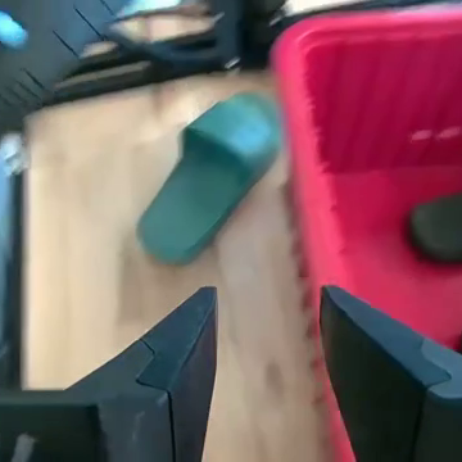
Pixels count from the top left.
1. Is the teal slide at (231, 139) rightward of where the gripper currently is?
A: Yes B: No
B: No
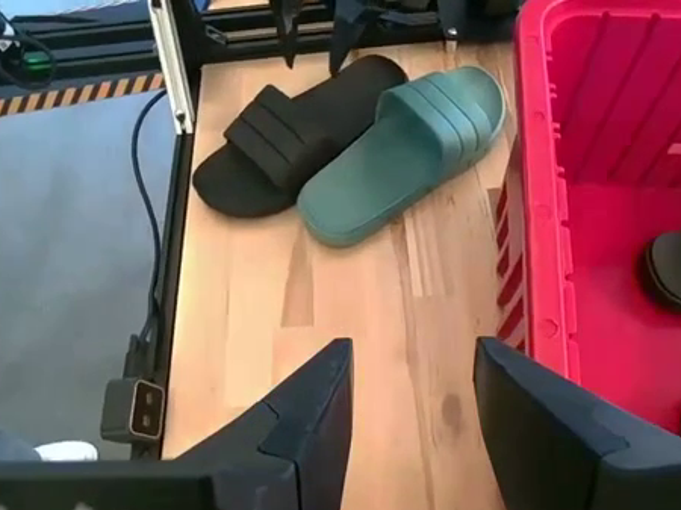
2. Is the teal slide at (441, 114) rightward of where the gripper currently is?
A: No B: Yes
B: Yes
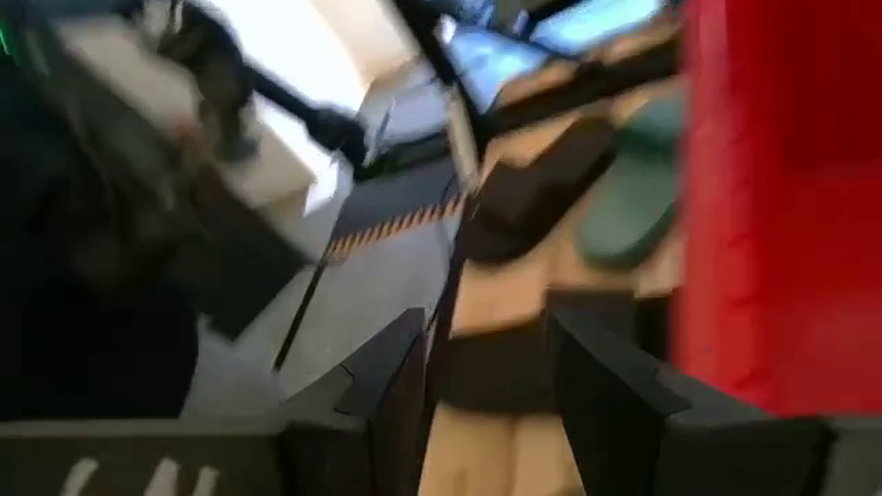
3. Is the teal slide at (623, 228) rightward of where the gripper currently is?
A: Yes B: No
A: Yes
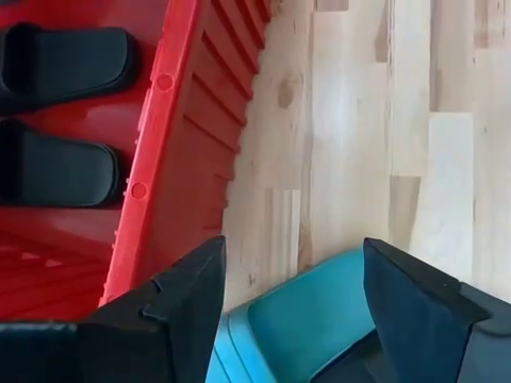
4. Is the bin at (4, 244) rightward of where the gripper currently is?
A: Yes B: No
B: No
